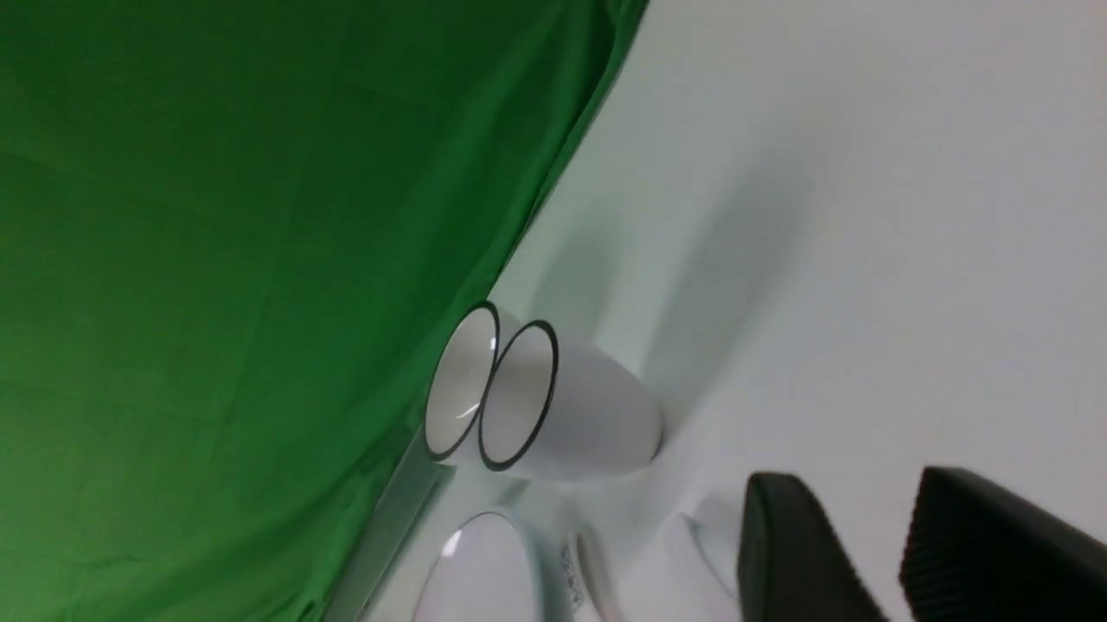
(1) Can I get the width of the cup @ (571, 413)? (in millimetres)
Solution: 94 millimetres.
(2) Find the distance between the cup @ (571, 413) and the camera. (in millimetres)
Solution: 359 millimetres.
